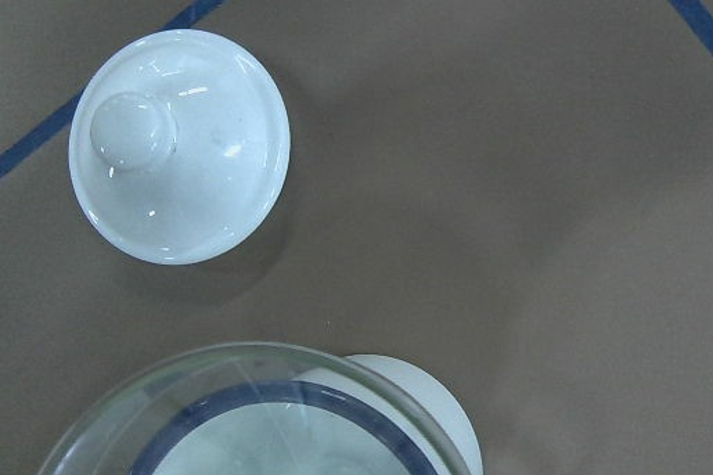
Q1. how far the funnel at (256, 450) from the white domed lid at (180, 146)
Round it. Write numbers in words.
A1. Fourteen centimetres

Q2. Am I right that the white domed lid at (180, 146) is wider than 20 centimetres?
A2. No

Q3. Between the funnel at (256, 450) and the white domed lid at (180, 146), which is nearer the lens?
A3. The funnel

